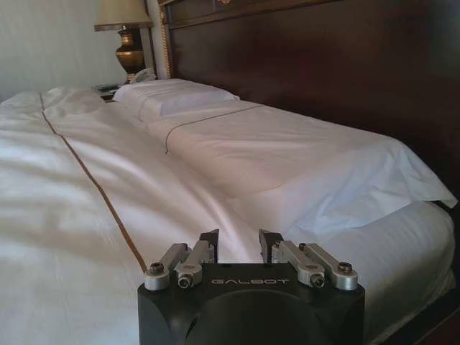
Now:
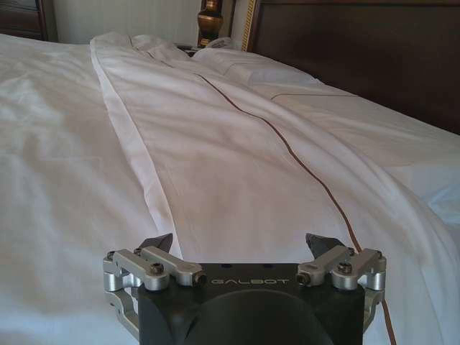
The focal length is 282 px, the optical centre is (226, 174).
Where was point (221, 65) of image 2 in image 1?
[137, 101]
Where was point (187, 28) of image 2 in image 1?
[117, 65]
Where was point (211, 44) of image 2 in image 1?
[135, 77]
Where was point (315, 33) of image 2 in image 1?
[219, 49]
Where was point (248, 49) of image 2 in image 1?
[171, 75]
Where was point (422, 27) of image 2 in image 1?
[300, 27]
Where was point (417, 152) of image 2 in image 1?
[295, 166]
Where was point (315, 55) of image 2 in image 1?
[225, 70]
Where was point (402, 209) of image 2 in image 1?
[249, 257]
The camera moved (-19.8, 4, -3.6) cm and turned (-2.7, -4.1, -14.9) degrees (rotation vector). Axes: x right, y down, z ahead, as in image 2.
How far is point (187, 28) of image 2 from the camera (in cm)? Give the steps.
In image 1: (117, 65)
Lens distortion: small
Corrected for the turn = (117, 65) rotated by (2.7, 4.1, 14.9) degrees = (170, 30)
Shift in x = 170 - 187 = -17 px
Pixels from centre = 170 - 226 = -56 px
Depth = (focal length * move right - pixels from centre * move ahead) / shift = (282 * (-19.8) - (-56) * (-3.6)) / (-17) = (-5583.6 - 201.6) / (-17) = -5785.2 / (-17) = 340.3 cm
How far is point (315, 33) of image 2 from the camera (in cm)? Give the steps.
In image 1: (219, 49)
Lens distortion: small
Corrected for the turn = (219, 49) rotated by (2.7, 4.1, 14.9) degrees = (274, 37)
Shift in x = 274 - 315 = -41 px
Pixels from centre = 274 - 226 = 48 px
Depth = (focal length * move right - pixels from centre * move ahead) / shift = (282 * (-19.8) - 48 * (-3.6)) / (-41) = (-5583.6 - (-172.8)) / (-41) = -5410.8 / (-41) = 132.0 cm
